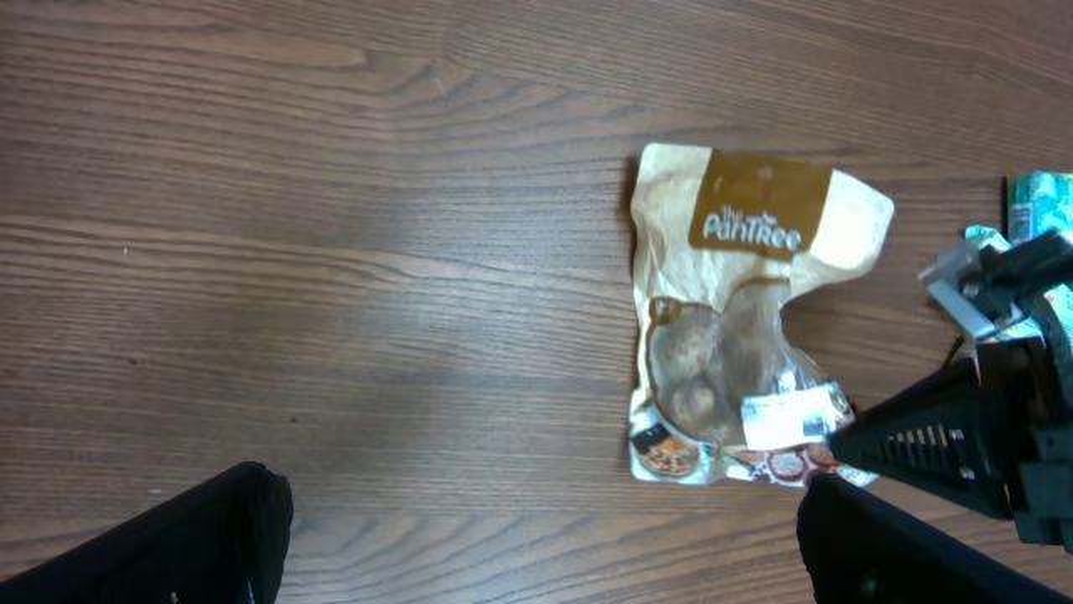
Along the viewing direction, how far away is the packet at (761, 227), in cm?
Relative to the camera, the packet at (761, 227) sits at a depth of 33 centimetres.
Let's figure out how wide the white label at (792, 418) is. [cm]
To grasp the white label at (792, 418), the gripper must open about 3 centimetres.
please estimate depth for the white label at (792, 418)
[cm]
From the viewpoint of this photo, the white label at (792, 418) is 33 centimetres away.
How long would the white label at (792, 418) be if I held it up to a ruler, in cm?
Taking its longest dimension, the white label at (792, 418) measures about 6 centimetres.
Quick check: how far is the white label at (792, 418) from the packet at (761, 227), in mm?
distance from the white label at (792, 418) to the packet at (761, 227) is roughly 118 millimetres
